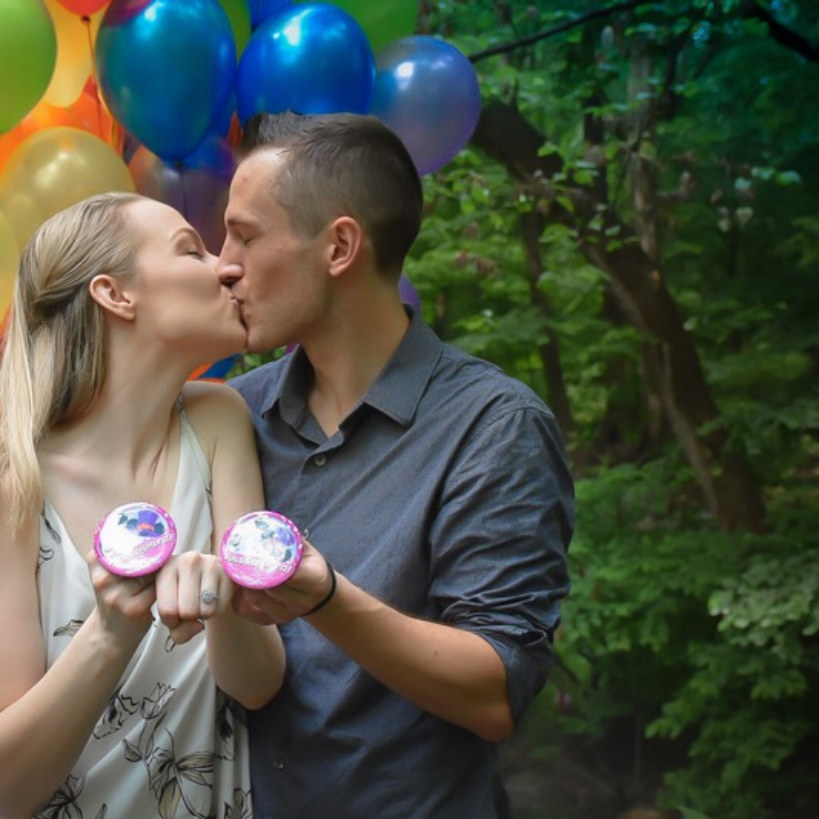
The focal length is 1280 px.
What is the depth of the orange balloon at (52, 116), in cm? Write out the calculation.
Opposite edges: (0, 158), (106, 110)
True size: about 27.8 cm
Apparent size = sqrt((106 - 0)^2 + (158 - 110)^2) = 116 px
Depth = focal length * true size / apparent size = 1280 * 27.8 / 116 = 306.8 cm
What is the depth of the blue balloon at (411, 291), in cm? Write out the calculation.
Opposite edges: (402, 274), (417, 312)
True size: about 9.0 cm
Apparent size = sqrt((417 - 402)^2 + (312 - 274)^2) = 41 px
Depth = focal length * true size / apparent size = 1280 * 9.0 / 41 = 281.0 cm
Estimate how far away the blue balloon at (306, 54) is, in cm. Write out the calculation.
Opposite edges: (239, 64), (374, 64)
True size: about 27.9 cm
Apparent size = 374 - 239 = 135 px
Depth = focal length * true size / apparent size = 1280 * 27.9 / 135 = 264.5 cm
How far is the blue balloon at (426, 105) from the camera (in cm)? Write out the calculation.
Opposite edges: (422, 35), (422, 175)
True size: about 32.6 cm
Apparent size = 175 - 35 = 140 px
Depth = focal length * true size / apparent size = 1280 * 32.6 / 140 = 298.1 cm
